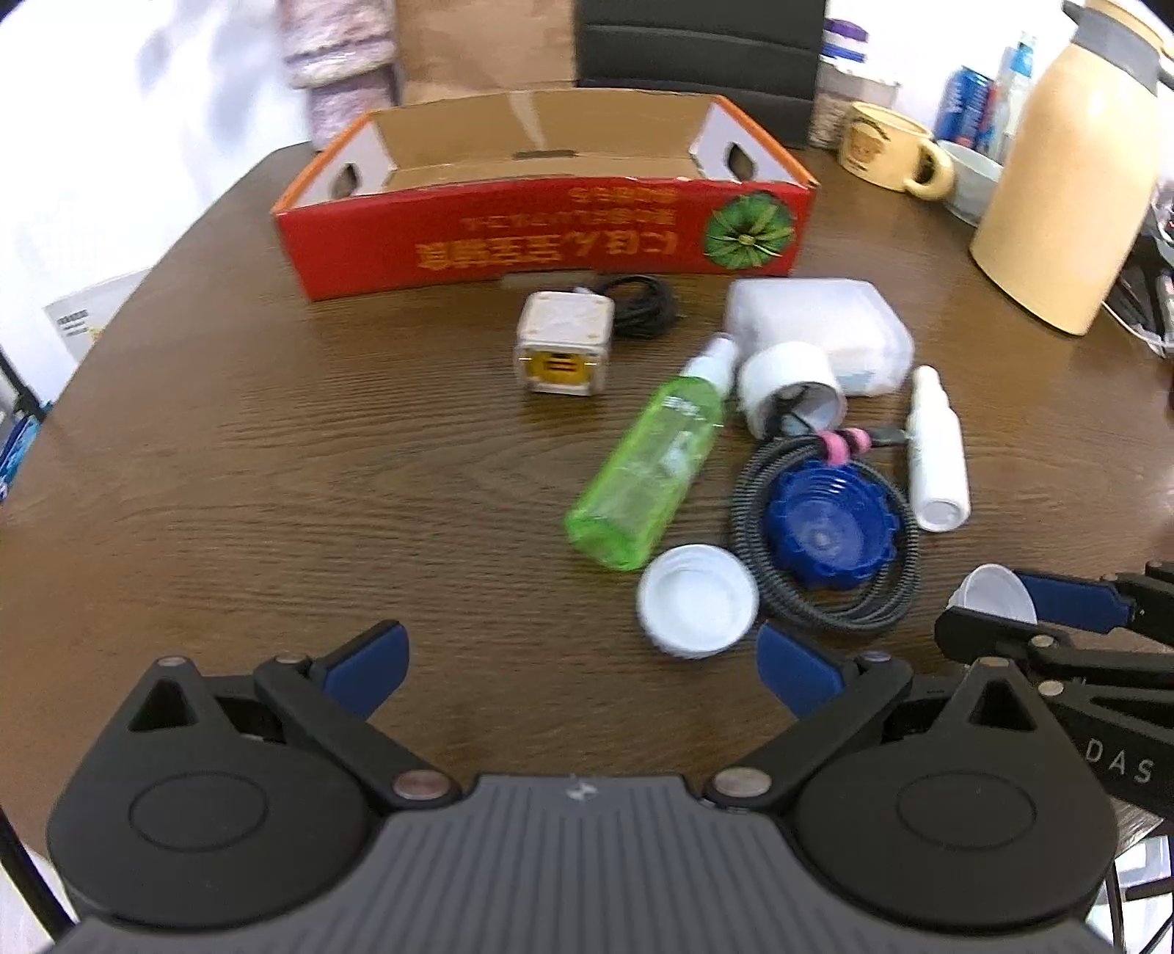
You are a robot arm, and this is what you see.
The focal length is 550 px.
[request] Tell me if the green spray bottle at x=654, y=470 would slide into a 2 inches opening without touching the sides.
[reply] Yep
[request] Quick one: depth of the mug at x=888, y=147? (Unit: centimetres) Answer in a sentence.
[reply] The mug at x=888, y=147 appears at a camera distance of 42.0 centimetres.
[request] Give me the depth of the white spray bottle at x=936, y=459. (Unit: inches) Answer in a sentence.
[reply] The depth of the white spray bottle at x=936, y=459 is 8.4 inches.
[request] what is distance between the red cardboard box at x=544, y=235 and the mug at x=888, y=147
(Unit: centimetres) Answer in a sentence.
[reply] The direct distance between the red cardboard box at x=544, y=235 and the mug at x=888, y=147 works out to 41.6 centimetres.
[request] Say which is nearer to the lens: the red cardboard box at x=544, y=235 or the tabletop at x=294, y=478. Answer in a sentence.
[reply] Comparing the red cardboard box at x=544, y=235 and the tabletop at x=294, y=478, the smaller distance from the camera belongs to the tabletop.
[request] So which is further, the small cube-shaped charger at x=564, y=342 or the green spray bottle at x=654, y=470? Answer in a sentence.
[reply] Given the small cube-shaped charger at x=564, y=342 and the green spray bottle at x=654, y=470, the farther one from the lens is the small cube-shaped charger.
